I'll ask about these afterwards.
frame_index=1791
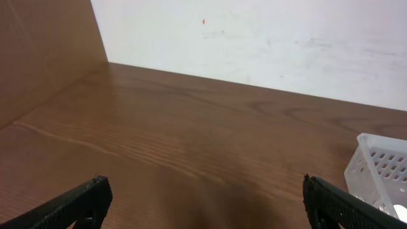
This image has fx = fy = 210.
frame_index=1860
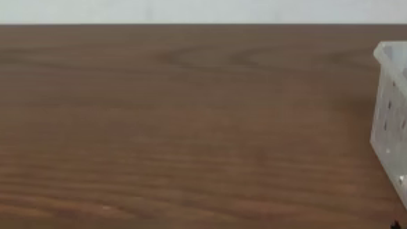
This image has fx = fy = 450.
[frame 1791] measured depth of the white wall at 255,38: 53 centimetres
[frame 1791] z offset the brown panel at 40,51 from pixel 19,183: 15 centimetres
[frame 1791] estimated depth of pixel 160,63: 68 centimetres
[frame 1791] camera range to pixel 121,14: 62 centimetres
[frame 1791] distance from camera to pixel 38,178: 36 centimetres
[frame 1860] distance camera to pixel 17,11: 60 centimetres
